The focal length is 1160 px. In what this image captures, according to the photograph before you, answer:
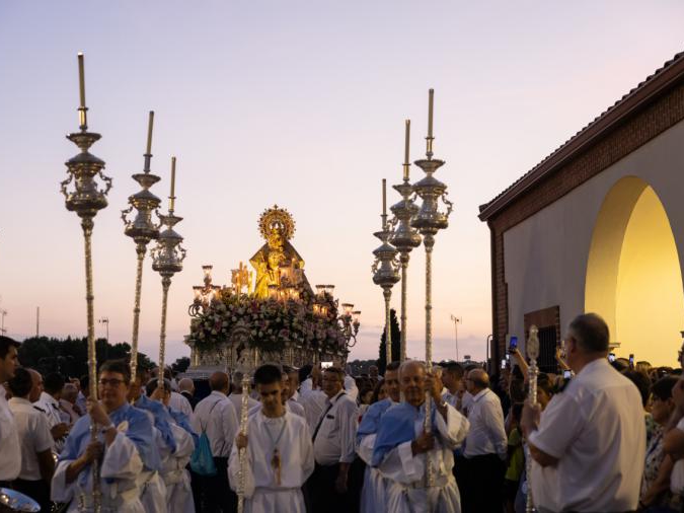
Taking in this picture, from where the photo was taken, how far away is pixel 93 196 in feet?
28.9

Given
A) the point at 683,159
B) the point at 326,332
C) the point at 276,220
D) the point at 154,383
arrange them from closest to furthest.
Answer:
the point at 154,383
the point at 683,159
the point at 326,332
the point at 276,220

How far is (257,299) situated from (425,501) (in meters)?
12.3

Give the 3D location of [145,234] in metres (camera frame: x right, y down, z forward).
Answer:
(-1.85, -0.21, 10.87)

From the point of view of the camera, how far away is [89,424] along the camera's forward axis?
9.07 metres

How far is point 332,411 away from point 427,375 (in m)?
4.54

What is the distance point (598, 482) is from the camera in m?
7.20

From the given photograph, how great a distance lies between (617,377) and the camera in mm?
7405

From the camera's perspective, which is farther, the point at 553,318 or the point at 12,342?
the point at 553,318

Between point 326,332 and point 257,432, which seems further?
point 326,332

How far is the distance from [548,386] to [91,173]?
541cm

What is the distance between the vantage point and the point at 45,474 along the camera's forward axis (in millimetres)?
9684

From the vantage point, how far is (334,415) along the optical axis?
46.5 ft

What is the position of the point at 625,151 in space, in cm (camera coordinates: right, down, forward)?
(489, -181, 2001)

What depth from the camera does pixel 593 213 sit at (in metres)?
22.1

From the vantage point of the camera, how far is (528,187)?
27254 millimetres

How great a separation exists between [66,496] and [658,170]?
1231 centimetres

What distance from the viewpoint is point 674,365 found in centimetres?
2347

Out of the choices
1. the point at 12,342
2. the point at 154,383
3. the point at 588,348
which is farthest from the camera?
the point at 154,383

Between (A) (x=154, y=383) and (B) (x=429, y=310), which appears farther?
(A) (x=154, y=383)

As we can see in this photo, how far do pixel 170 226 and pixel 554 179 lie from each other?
14558 millimetres

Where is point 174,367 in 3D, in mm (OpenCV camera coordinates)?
(-6397, 4245, 44131)

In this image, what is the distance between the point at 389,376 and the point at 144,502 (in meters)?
2.80
